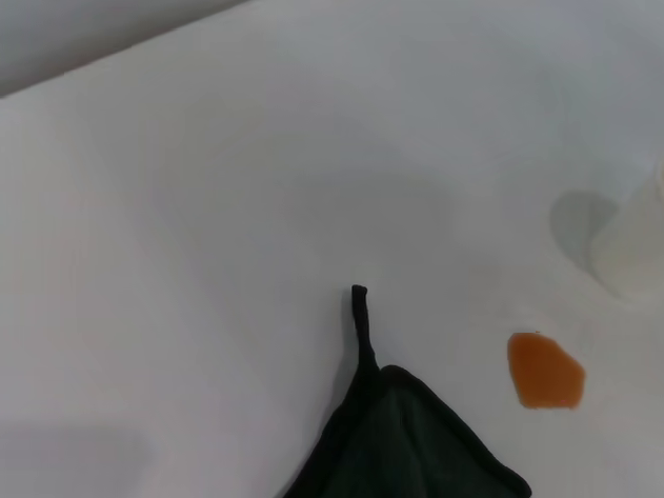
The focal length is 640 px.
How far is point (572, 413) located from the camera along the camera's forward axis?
36.1 centimetres

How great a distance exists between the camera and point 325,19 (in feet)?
1.562

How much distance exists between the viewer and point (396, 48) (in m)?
0.483

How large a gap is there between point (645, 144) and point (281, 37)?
0.974 ft

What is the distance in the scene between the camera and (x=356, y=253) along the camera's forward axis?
0.374m

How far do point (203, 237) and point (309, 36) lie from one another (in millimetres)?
192

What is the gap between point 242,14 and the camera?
452 mm

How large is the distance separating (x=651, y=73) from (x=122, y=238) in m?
0.480

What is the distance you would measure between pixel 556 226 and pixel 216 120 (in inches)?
9.21

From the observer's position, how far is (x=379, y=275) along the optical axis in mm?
370

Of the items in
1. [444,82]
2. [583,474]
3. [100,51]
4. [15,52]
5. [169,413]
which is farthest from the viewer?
[444,82]

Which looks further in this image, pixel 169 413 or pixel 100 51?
pixel 100 51

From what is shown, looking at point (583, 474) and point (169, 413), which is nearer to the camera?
point (169, 413)

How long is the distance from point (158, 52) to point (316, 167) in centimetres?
12.5

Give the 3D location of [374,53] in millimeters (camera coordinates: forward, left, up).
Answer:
(472, -31, 144)

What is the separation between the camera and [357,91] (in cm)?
44.6

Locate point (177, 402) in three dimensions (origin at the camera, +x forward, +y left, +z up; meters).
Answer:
(0.299, 0.072, -0.072)

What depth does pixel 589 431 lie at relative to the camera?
358 millimetres

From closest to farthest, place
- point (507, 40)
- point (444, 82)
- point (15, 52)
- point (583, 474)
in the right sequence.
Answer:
point (583, 474) → point (15, 52) → point (444, 82) → point (507, 40)

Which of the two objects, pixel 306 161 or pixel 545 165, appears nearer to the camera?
pixel 306 161

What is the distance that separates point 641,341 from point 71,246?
338 mm

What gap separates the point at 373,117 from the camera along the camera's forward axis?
0.437m

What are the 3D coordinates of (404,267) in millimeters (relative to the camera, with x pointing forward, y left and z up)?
(379, -43, -11)
